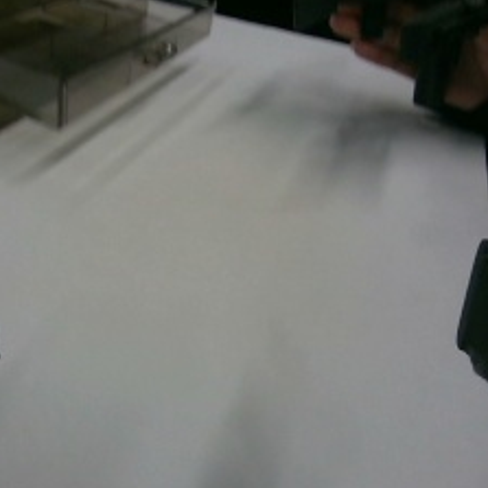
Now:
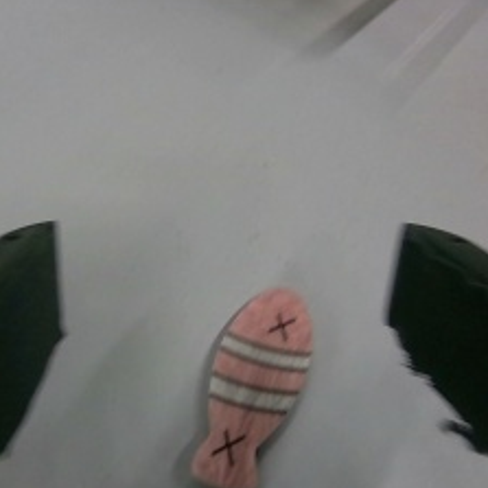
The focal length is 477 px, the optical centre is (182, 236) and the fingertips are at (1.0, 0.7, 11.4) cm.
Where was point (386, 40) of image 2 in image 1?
[83, 161]
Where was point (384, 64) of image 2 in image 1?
[76, 178]
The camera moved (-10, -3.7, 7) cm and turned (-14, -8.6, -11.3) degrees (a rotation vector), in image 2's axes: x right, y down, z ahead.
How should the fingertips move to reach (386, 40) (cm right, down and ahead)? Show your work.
Same point in image 1: (83, 161)
Lens distortion: small
Corrected for the turn = (83, 161) rotated by (14, 8.6, 11.3) degrees = (181, 25)
Parallax in x = 181 - 386 = -205 px
Pixels from centre = 181 - 182 = -1 px
Depth = (focal length * move right - pixels from centre * move ahead) / parallax = (477 * (-10) - (-1) * 7) / (-205) = (-4770 - (-7)) / (-205) = -4763 / (-205) = 23.2 cm
Right of the camera: about 10.0 cm
Down from the camera: about -9.7 cm
From the fingertips = (right, down, depth) - fingertips = (10.0, -9.7, 23.2) - (1.0, 0.7, 11.4) = (9.0, -10.4, 11.8) cm
Between the fingers? no
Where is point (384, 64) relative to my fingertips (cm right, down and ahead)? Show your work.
Same point in image 1: (76, 178)
Lens distortion: small
Corrected for the turn = (76, 178) rotated by (14, 8.6, 11.3) degrees = (170, 43)
Parallax in x = 170 - 384 = -214 px
Pixels from centre = 170 - 182 = -12 px
Depth = (focal length * move right - pixels from centre * move ahead) / parallax = (477 * (-10) - (-12) * 7) / (-214) = (-4770 - (-84)) / (-214) = -4686 / (-214) = 21.9 cm
Right of the camera: about 9.4 cm
Down from the camera: about -8.0 cm
From the fingertips = (right, down, depth) - fingertips = (9.4, -8.0, 21.9) - (1.0, 0.7, 11.4) = (8.4, -8.7, 10.5) cm
Between the fingers? no
